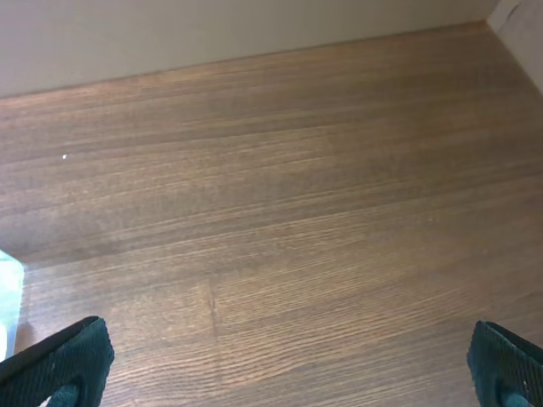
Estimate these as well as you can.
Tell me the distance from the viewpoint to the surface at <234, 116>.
Around 45.4 centimetres
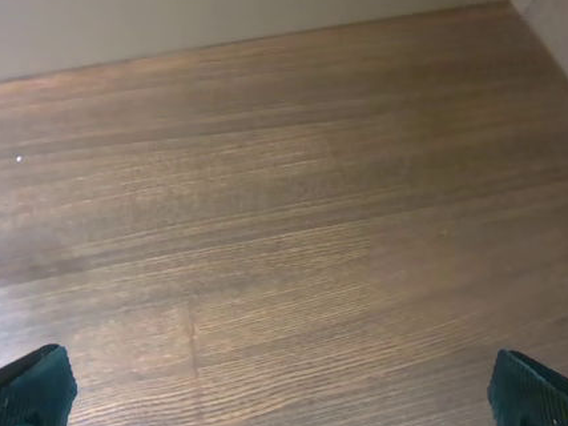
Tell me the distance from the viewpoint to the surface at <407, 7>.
Around 52.6 centimetres
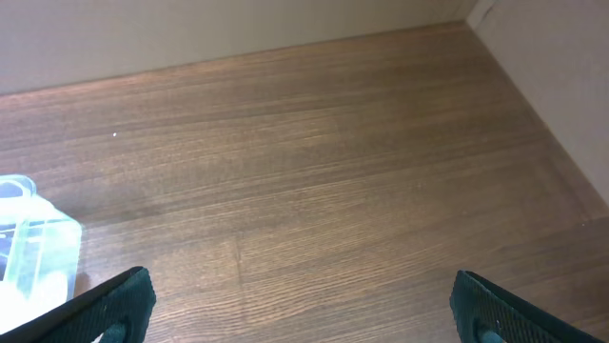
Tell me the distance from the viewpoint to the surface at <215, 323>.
Around 31.8 centimetres
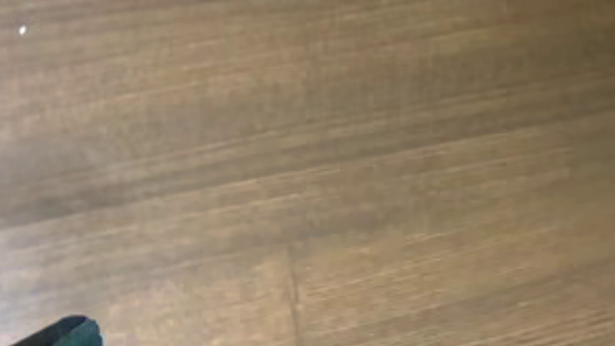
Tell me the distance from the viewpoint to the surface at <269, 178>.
Around 39.1 centimetres
